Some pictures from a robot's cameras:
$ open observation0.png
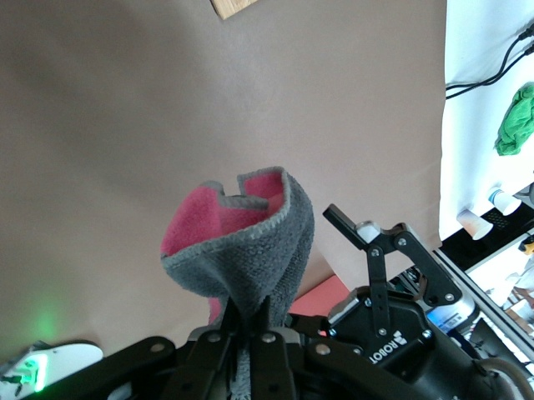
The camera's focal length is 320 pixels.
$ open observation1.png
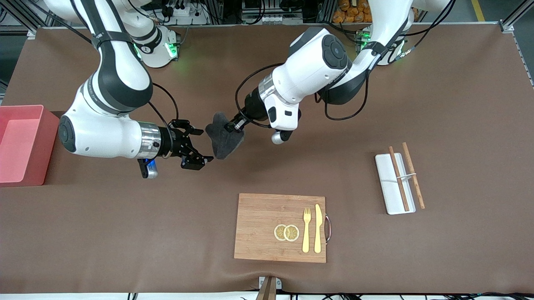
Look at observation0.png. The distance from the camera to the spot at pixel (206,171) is 54.9 centimetres.
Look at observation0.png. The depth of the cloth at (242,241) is 13.2 centimetres.
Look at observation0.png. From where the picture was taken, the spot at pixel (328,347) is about 11.1 centimetres away.
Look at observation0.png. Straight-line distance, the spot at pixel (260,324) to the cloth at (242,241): 3.5 centimetres.
